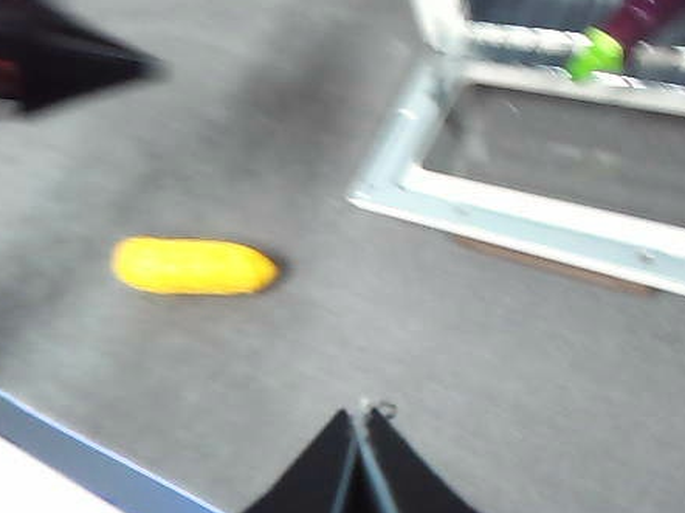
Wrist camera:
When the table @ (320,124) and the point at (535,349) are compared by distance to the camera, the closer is the point at (535,349).
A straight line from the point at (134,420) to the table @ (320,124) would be 28.8 centimeters long.
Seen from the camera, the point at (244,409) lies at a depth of 50.4 centimeters.
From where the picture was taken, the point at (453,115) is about 57.2 centimeters away.
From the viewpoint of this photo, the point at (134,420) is 52.9 centimeters away.
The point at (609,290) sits 46.2 centimeters from the camera.
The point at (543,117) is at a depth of 54.3 centimeters.
